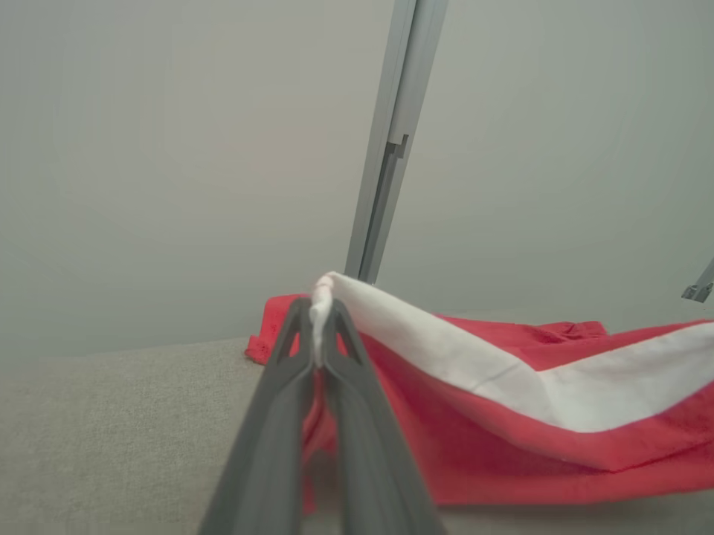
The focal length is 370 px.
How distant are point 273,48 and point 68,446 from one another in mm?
414

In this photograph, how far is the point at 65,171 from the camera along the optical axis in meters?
0.375

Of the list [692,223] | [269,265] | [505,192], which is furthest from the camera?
[692,223]

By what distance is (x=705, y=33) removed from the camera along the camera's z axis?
0.602 metres

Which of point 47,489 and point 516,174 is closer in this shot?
point 47,489

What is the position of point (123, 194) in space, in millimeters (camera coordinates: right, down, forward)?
(-280, -88, 411)

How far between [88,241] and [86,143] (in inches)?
4.82

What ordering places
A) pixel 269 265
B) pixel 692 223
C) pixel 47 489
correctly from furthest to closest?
pixel 692 223 > pixel 269 265 > pixel 47 489

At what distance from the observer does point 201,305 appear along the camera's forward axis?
526 millimetres

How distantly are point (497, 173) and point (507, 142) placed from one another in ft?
0.164

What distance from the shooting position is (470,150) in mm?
573

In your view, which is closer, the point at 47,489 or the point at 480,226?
the point at 47,489

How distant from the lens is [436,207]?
60.5 cm

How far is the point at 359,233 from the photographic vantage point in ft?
1.887

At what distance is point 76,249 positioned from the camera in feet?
1.379

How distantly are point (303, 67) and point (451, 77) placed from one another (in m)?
0.210

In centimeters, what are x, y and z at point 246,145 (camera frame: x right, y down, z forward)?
(-13.7, -15.2, 44.0)

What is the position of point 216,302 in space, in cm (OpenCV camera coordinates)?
(-21.0, 5.3, 53.3)

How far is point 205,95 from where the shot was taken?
0.396 metres

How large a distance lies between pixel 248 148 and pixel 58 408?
13.29 inches

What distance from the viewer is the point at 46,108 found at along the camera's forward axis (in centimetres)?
33.9

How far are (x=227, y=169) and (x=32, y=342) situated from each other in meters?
0.363

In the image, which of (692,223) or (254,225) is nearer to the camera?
(254,225)
